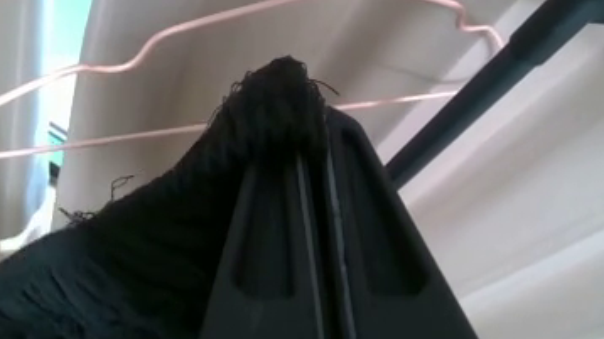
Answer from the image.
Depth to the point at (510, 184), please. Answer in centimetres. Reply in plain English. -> 57.9 cm.
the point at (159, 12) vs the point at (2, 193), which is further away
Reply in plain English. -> I'd go with the point at (2, 193).
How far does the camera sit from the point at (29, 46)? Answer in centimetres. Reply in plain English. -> It's 70.7 cm away.
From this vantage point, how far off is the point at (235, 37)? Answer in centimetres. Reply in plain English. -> I'd say 61.2 cm.
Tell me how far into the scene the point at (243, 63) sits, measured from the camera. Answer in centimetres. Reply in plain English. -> Roughly 63.6 cm.
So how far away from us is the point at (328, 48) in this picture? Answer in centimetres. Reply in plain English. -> It's roughly 56.3 cm from the lens.
